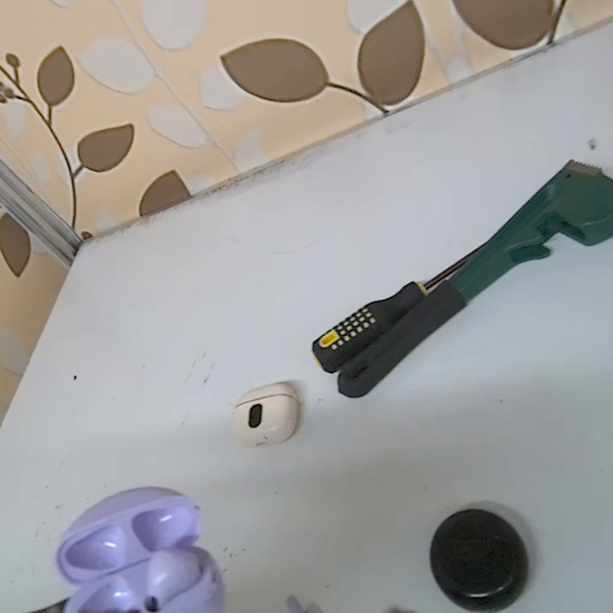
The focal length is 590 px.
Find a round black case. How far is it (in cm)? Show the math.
Location: (479, 558)
Endpoints: (445, 595), (514, 525)
Span in the image = sqrt((514 - 445)^2 + (595 - 525)^2) = 98 px
Physical span ≈ 5.0 cm
Depth = focal length * physical span / span in the image = 590 * 5.0 / 98 = 30.1 cm
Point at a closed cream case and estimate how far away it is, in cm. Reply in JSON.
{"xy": [263, 414], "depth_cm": 44.6}
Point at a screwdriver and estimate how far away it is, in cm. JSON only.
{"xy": [357, 326], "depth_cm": 43.7}
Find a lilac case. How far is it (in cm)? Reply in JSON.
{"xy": [116, 602], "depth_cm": 18.4}
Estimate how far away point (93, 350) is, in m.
0.690
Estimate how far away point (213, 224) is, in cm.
69.3
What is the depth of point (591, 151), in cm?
43.6
